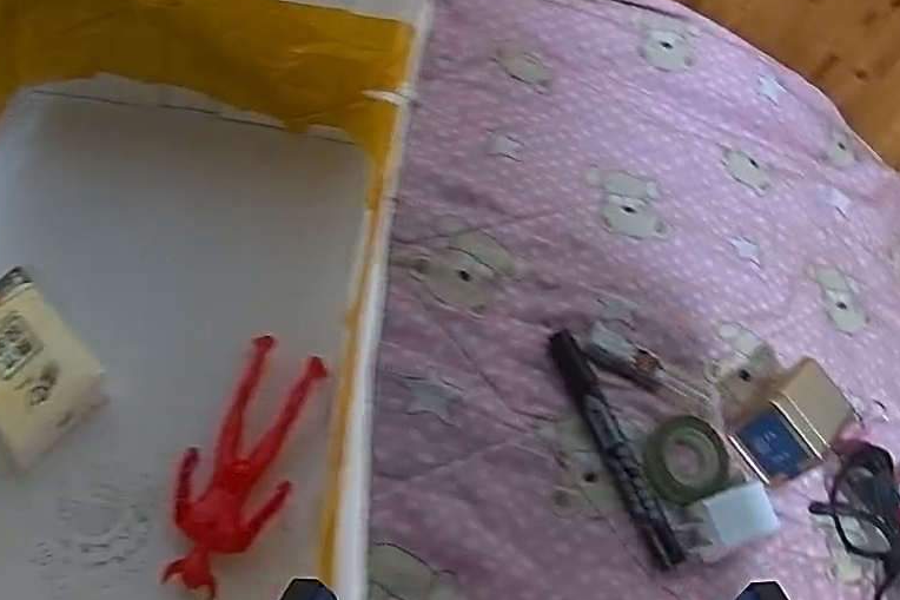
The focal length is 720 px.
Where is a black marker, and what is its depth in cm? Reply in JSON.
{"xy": [614, 448], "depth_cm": 36.3}
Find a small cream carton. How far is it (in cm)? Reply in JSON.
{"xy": [22, 383], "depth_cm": 24.7}
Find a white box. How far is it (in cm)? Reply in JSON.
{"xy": [180, 213], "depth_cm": 32.9}
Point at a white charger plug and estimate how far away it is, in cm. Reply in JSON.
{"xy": [738, 519], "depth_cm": 36.3}
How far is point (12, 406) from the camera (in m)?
0.242
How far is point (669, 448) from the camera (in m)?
0.385
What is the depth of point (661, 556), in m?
0.356
